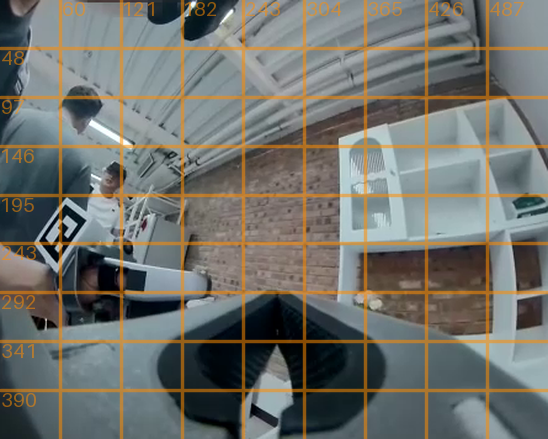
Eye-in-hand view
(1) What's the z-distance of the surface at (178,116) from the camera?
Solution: The range from the camera to the surface at (178,116) is 2.31 meters.
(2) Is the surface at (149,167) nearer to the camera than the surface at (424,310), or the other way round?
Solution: In the depth comparison of the surface at (424,310) and the surface at (149,167), the closer one is the surface at (424,310).
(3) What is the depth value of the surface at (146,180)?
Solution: The camera's distance to the surface at (146,180) comes out to 3.78 meters.
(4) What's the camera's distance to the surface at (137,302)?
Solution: From the viewpoint of this photo, the surface at (137,302) is 0.15 meters away.
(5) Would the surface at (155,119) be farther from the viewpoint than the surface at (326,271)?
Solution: Yep.
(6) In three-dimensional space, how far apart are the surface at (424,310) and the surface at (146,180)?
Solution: The segment joining the surface at (424,310) and the surface at (146,180) has a length of 4.99 meters.
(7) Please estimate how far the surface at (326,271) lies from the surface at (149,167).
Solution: The distance from the surface at (326,271) to the surface at (149,167) is 3.67 meters.
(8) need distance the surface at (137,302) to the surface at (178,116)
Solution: The real-world distance between the surface at (137,302) and the surface at (178,116) is approximately 2.97 meters.
